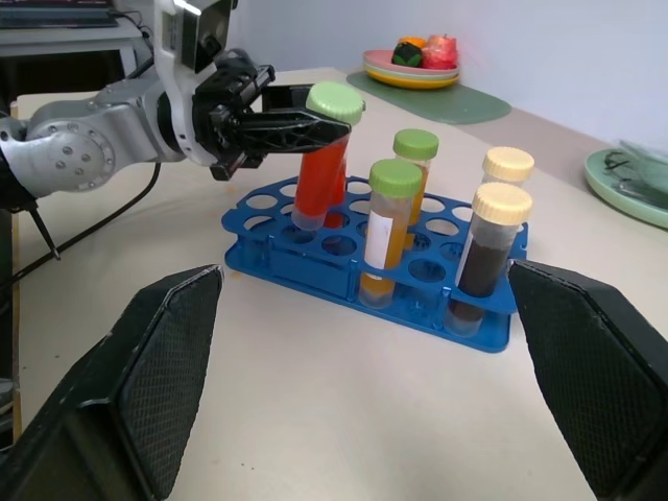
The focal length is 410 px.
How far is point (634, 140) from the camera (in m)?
0.60
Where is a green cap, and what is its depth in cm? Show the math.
Position in the image: (392, 177)
Endpoints: (370, 179), (421, 179)
Apparent size = 421 − 370 = 51 px
Real size ≈ 3.1 cm
Depth = focal length × real size / apparent size = 410 × 3.1 / 51 = 24.9 cm
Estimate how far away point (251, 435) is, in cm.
24.5
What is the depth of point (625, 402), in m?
0.06
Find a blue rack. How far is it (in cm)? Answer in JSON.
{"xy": [318, 263], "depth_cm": 31.9}
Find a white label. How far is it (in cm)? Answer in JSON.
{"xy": [379, 230], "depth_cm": 27.1}
